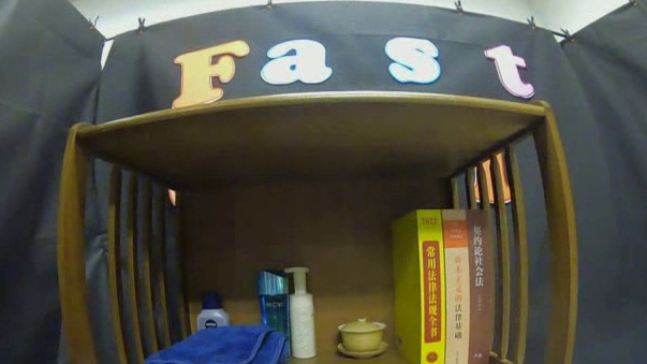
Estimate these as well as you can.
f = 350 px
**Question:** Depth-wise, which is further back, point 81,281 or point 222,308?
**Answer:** point 222,308

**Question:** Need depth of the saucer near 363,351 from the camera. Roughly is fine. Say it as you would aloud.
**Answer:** five hundred fourteen millimetres

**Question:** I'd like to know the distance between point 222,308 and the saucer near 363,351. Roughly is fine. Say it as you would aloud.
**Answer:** two hundred eighty-three millimetres

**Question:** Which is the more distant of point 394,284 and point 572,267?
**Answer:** point 394,284

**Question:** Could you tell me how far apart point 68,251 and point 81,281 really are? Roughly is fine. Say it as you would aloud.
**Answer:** forty-four millimetres

